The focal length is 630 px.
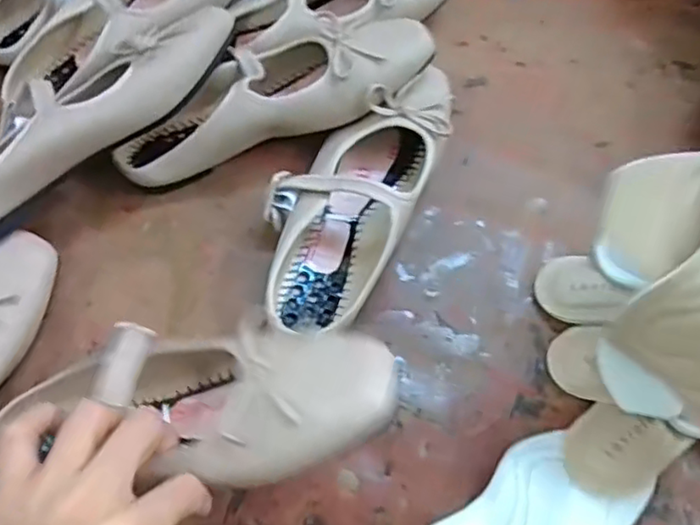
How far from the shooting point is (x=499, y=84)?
548mm

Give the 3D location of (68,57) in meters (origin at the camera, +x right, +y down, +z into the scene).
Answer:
(-0.230, -0.168, 0.513)

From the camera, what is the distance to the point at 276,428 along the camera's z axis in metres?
0.290

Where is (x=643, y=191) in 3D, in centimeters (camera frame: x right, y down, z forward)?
(14.3, -3.5, 30.6)

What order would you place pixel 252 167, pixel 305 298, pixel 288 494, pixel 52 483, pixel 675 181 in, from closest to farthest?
pixel 52 483
pixel 675 181
pixel 288 494
pixel 305 298
pixel 252 167

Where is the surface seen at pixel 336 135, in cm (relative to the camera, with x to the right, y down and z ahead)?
(-1.1, -9.6, 47.6)

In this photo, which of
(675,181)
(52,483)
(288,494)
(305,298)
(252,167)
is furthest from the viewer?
(252,167)

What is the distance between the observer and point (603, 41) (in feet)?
1.891

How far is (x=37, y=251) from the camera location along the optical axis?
1.370ft

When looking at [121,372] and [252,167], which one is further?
[252,167]

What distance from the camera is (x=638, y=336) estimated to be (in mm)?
325

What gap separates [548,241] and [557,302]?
52 mm

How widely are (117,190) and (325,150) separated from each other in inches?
6.18

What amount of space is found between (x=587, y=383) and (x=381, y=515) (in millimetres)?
162

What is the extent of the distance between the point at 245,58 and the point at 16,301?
0.758 feet

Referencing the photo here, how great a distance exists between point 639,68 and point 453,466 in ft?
1.275

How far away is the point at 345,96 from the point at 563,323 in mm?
225

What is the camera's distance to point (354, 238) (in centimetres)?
46.1

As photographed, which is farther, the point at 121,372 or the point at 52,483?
the point at 121,372

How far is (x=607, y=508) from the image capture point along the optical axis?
1.284ft

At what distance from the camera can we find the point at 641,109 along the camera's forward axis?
1.752 ft

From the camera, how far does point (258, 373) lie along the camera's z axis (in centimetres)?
31.4
